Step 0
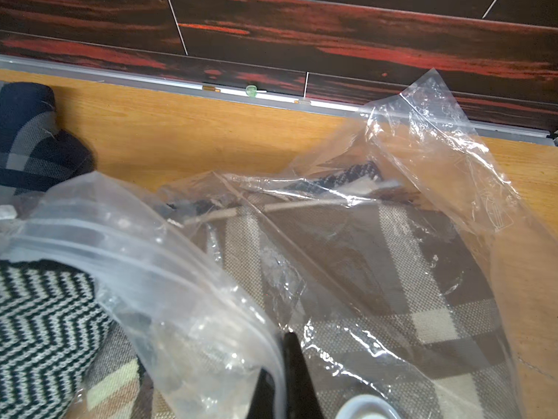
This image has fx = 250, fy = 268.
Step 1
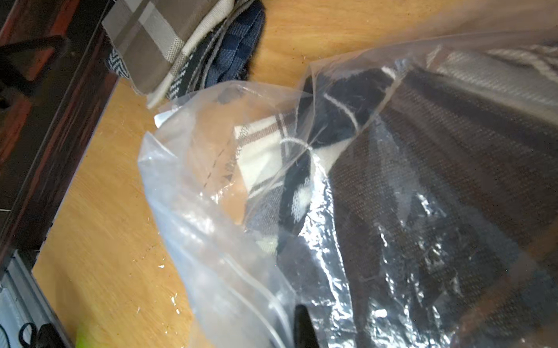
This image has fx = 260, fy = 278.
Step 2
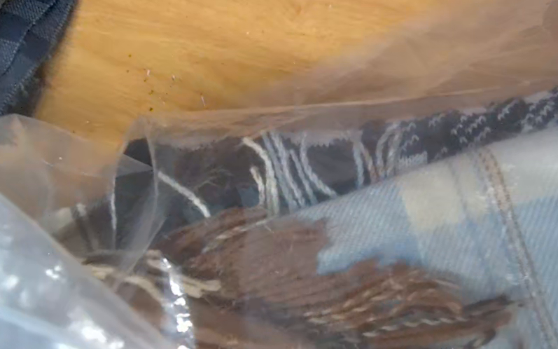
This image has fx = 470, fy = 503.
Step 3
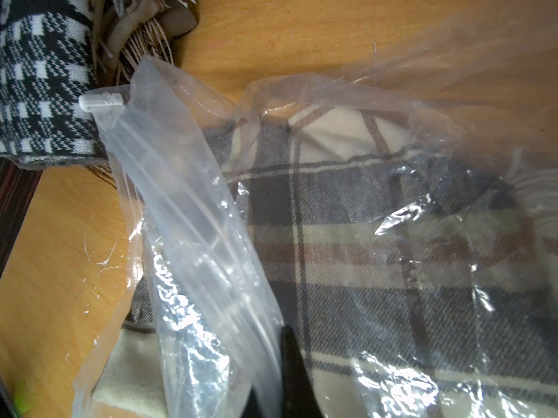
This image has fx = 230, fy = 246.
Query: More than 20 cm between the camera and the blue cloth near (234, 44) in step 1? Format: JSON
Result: {"value": true}
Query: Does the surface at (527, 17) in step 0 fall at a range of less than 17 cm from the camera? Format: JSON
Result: {"value": false}
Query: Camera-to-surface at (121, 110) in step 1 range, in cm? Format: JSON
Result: {"value_cm": 50.1}
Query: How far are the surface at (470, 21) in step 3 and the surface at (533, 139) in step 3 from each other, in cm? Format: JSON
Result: {"value_cm": 11.6}
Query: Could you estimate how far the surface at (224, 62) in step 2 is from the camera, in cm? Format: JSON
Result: {"value_cm": 37.1}
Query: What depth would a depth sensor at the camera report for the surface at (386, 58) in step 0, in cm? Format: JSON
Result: {"value_cm": 39.9}
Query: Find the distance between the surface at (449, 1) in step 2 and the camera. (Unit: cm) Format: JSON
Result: {"value_cm": 37.7}
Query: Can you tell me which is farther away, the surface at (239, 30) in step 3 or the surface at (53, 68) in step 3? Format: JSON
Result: {"value": "surface at (239, 30) in step 3"}
